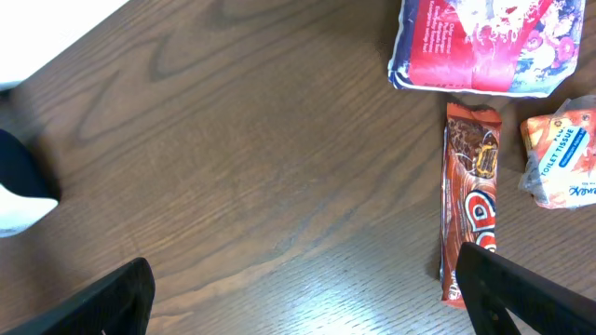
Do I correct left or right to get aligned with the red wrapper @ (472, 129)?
In this image, the red wrapper sits on the gripper's right.
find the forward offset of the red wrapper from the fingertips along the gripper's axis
Along where the gripper points, the separation between its tips and the red wrapper is 184 mm.
